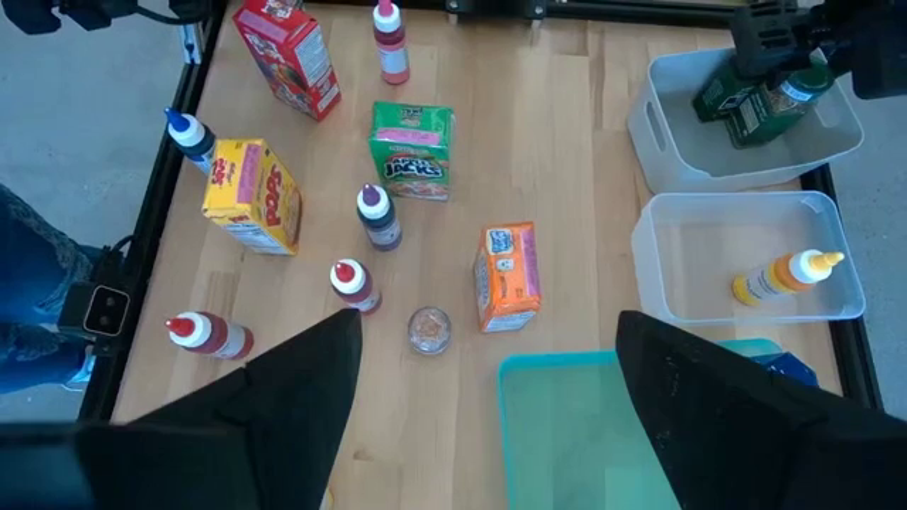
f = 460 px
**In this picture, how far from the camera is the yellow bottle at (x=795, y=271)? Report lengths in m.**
0.399 metres

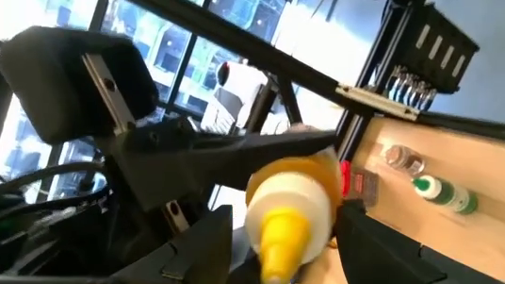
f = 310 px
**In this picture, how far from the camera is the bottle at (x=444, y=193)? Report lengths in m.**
0.386 metres

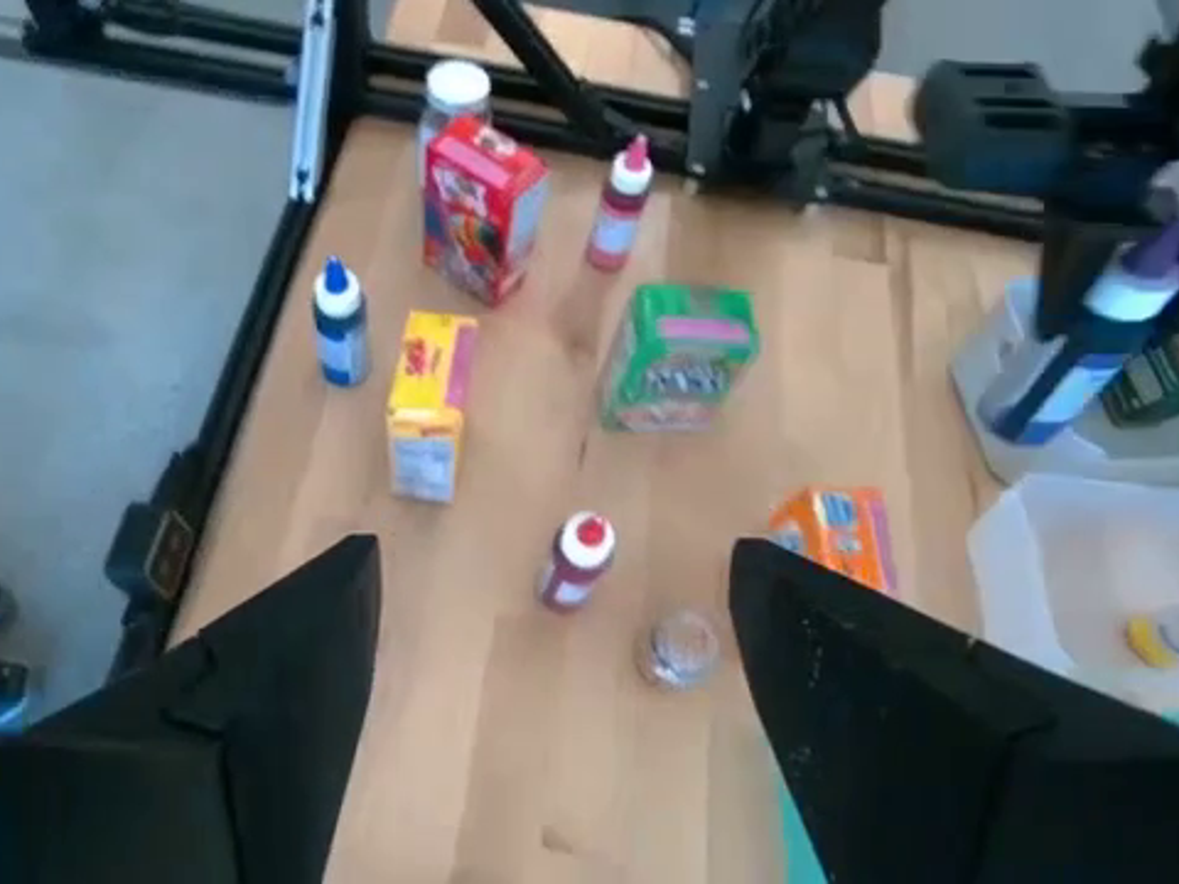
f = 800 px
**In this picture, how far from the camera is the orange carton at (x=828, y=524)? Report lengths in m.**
0.418 metres

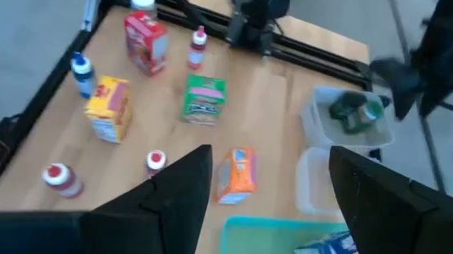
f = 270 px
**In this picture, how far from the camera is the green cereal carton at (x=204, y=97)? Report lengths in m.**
0.481 metres

